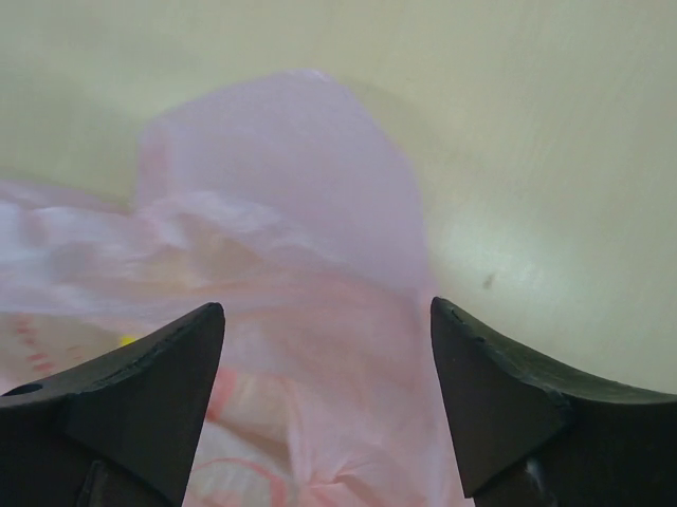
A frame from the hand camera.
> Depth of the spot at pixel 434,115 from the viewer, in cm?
29.7 centimetres.
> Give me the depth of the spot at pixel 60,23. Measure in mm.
309 millimetres.
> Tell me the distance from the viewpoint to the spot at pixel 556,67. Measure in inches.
11.4 inches.
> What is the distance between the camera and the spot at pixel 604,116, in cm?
29.0 centimetres.
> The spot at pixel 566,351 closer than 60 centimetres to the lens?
Yes.
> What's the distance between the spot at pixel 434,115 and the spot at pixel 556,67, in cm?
9.2 centimetres.
